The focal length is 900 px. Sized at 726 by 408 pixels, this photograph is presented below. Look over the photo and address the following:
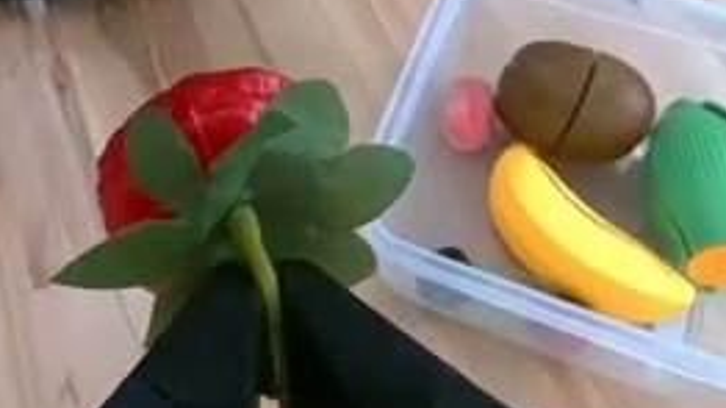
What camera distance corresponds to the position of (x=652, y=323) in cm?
38.9

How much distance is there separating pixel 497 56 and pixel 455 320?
129 millimetres

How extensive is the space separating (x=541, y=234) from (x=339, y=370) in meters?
0.315

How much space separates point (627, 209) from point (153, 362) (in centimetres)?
36.3

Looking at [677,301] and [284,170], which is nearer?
[284,170]

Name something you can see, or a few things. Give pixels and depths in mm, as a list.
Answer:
- strawberry [200,151]: 116 mm

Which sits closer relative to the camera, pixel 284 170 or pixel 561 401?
pixel 284 170

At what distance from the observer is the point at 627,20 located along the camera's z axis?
41.4 centimetres

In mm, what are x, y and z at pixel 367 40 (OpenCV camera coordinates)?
(1, -85, 468)

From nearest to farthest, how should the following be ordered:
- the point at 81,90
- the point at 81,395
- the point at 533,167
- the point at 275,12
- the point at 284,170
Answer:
1. the point at 284,170
2. the point at 81,395
3. the point at 533,167
4. the point at 81,90
5. the point at 275,12

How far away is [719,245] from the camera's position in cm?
37.1

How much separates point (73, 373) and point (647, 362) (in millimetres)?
219

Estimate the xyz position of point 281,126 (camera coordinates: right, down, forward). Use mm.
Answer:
(-11, -10, 115)

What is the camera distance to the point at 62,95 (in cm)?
43.3

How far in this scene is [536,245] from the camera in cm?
38.4

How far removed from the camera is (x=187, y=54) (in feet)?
1.488

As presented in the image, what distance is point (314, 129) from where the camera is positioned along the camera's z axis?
11.7cm

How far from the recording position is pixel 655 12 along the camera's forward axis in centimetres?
41.3
